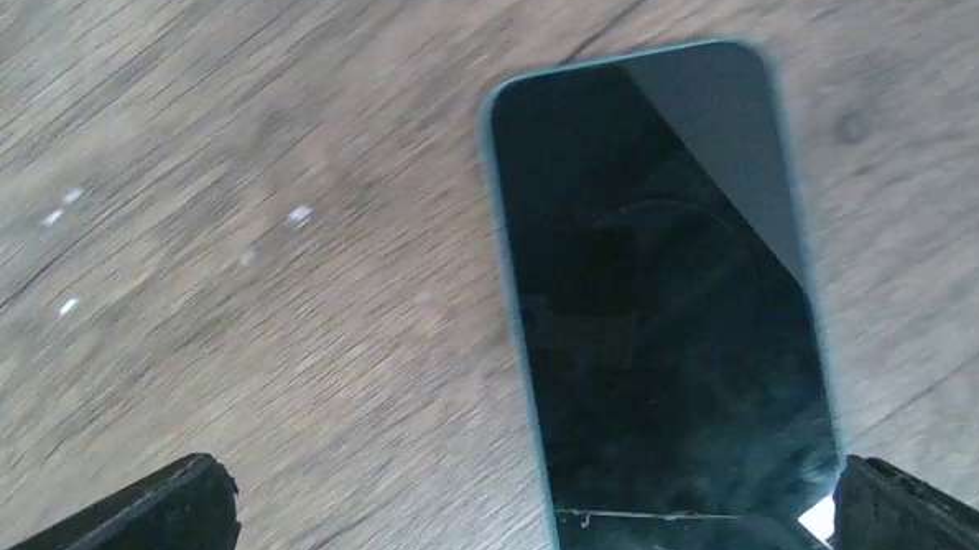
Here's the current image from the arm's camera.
Compared with the fingertips, the phone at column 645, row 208 sits off to the side by 2.7 cm to the right.
For the arm to point straight at the phone, its up/down shift in the gripper's own frame is 1.8 cm up.
Projected onto the approach axis, the distance from the fingertips to the phone comes to 7.7 cm.
